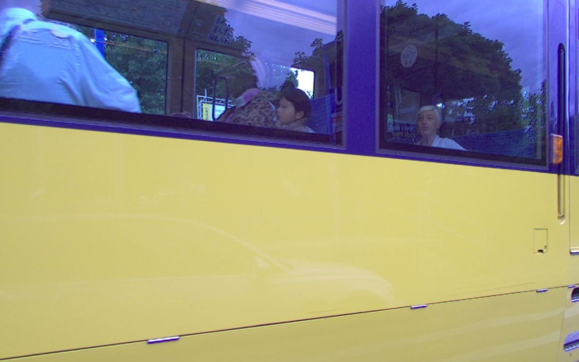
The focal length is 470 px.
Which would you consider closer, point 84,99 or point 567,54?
point 84,99

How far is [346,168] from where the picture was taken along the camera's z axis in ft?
7.18

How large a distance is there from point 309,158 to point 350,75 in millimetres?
437

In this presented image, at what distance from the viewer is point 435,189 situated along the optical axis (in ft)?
8.28

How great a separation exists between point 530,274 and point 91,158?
267 centimetres

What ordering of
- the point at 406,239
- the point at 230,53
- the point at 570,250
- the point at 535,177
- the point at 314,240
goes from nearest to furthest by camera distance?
the point at 314,240 < the point at 406,239 < the point at 230,53 < the point at 535,177 < the point at 570,250

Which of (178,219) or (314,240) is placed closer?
(178,219)

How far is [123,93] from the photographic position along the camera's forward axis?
5.03 ft

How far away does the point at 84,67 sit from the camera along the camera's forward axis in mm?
1549

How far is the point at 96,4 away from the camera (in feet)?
5.03

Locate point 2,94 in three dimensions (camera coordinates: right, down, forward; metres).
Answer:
(-0.90, -0.26, 1.42)

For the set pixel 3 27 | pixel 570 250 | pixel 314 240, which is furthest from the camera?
pixel 570 250

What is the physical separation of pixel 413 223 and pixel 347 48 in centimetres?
91

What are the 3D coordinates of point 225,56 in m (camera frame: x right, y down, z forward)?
(-0.34, -0.64, 2.49)

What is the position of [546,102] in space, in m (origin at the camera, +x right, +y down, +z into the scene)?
(1.66, -0.48, 3.10)

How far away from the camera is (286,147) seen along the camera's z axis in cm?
201

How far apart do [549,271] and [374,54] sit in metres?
1.96

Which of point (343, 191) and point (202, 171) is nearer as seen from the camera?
point (202, 171)

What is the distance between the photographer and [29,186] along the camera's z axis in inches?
53.3

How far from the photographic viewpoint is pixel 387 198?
2326mm

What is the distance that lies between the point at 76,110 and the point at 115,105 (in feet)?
0.46

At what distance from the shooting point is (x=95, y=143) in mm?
1486

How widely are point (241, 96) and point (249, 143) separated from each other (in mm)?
778
